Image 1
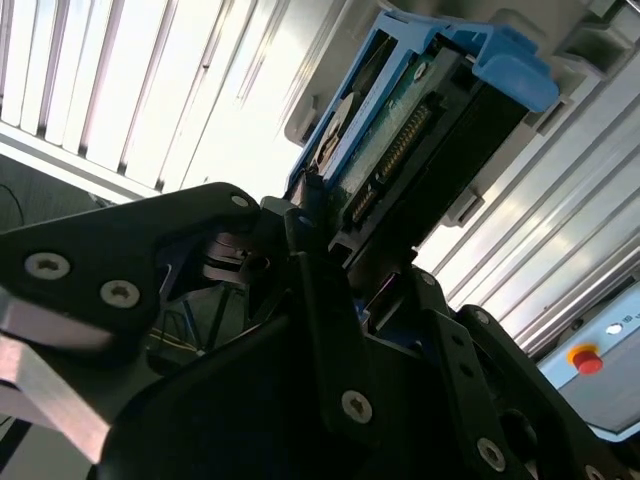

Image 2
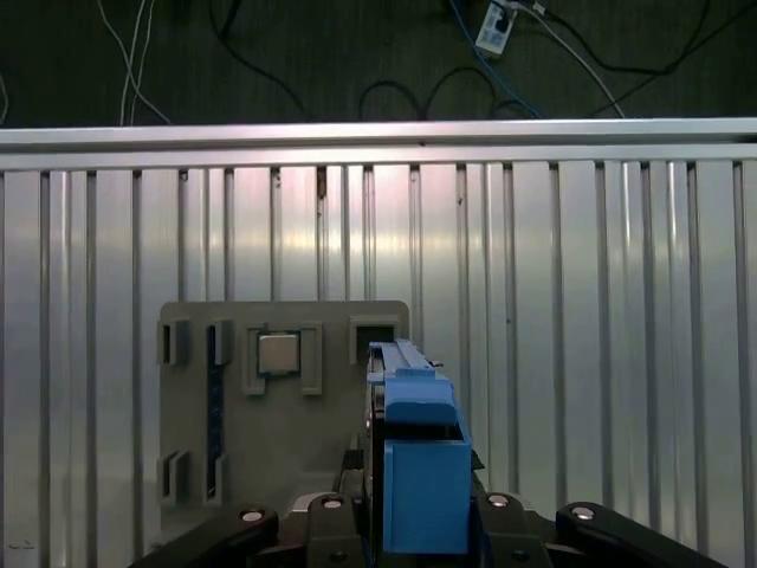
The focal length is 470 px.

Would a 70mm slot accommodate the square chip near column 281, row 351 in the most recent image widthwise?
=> Yes.
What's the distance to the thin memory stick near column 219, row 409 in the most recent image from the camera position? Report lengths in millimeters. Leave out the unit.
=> 385
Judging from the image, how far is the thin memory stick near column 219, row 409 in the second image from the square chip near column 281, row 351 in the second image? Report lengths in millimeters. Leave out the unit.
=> 71
